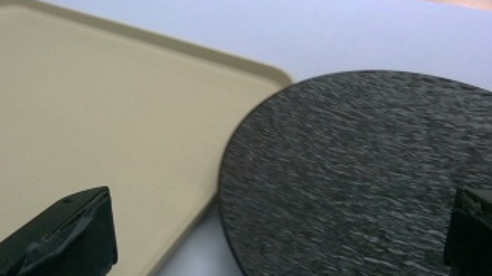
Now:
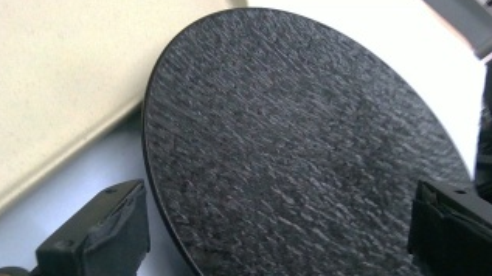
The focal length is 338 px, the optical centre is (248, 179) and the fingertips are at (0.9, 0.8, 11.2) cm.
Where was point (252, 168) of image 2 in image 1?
[326, 218]
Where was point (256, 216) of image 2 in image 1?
[340, 261]
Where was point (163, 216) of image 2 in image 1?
out of view
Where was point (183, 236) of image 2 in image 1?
out of view
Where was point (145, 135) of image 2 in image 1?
[222, 214]
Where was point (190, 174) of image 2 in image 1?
[266, 237]
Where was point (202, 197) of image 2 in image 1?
[281, 255]
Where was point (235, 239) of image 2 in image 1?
out of view
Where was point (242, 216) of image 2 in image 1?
[325, 264]
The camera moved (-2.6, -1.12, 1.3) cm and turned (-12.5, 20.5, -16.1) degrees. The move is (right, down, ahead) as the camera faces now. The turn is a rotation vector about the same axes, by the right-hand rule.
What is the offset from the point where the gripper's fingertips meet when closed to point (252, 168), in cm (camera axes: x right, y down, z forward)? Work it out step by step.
In image 1: (326, 218)
Lens distortion: small
With the camera's turn undone = (326, 218) rotated by (12.5, -20.5, 16.1) degrees = (201, 147)
Disparity in x = 201 - 252 = -51 px
Pixels from centre = 201 - 248 = -47 px
Depth = (focal length · move right - pixels from centre · move ahead) / disparity = (338 · (-2.6) - (-47) · 1.3) / (-51) = (-878.8 - (-61.1)) / (-51) = -817.7 / (-51) = 16.0 cm
Right of the camera = (x - centre x) · depth / focal length = (252 - 248) · 16.0 / 338 = 0.2 cm
Down from the camera = (y - centre y) · depth / focal length = (168 - 179) · 16.0 / 338 = -0.5 cm
From the fingertips = (right, down, depth) - fingertips = (0.2, -0.5, 16.0) - (0.9, 0.8, 11.2) = (-0.7, -1.3, 4.8) cm
Would the fingertips close on that exact spot? no
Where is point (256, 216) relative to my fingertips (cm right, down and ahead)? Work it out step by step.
In image 1: (340, 261)
Lens distortion: small
With the camera's turn undone = (340, 261) rotated by (12.5, -20.5, 16.1) degrees = (202, 189)
Disparity in x = 202 - 256 = -54 px
Pixels from centre = 202 - 248 = -46 px
Depth = (focal length · move right - pixels from centre · move ahead) / disparity = (338 · (-2.6) - (-46) · 1.3) / (-54) = (-878.8 - (-59.8)) / (-54) = -819 / (-54) = 15.2 cm
Right of the camera = (x - centre x) · depth / focal length = (256 - 248) · 15.2 / 338 = 0.4 cm
Down from the camera = (y - centre y) · depth / focal length = (216 - 179) · 15.2 / 338 = 1.7 cm
From the fingertips = (right, down, depth) - fingertips = (0.4, 1.7, 15.2) - (0.9, 0.8, 11.2) = (-0.5, 0.9, 4.0) cm
Would the fingertips close on that exact spot? no
